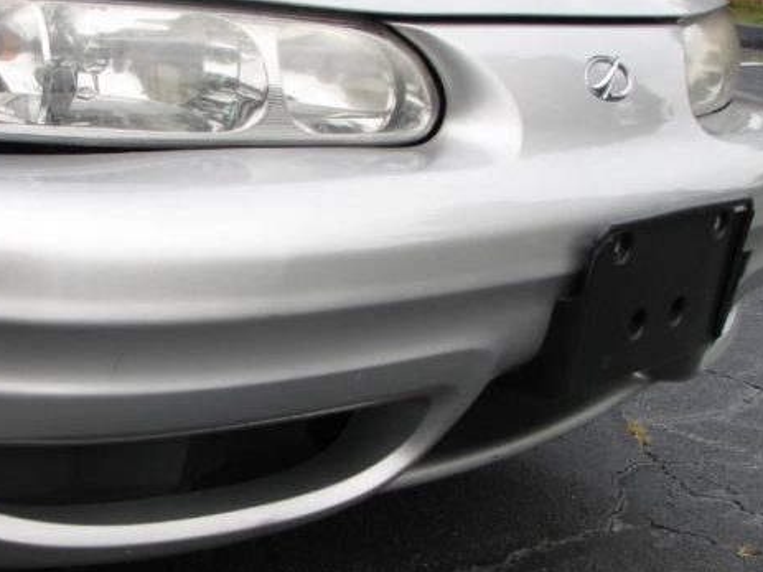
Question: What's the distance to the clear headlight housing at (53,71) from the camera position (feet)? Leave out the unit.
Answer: 4.4

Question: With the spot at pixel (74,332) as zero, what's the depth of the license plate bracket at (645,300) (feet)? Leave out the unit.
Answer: 0.7

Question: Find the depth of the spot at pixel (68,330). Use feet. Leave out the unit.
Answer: 4.2

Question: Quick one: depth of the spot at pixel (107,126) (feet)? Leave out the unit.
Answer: 4.5

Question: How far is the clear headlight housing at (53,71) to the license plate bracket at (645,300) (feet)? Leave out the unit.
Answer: 1.5

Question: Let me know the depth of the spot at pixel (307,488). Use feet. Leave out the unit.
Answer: 4.8

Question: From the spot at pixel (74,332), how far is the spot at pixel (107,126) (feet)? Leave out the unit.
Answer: 0.5

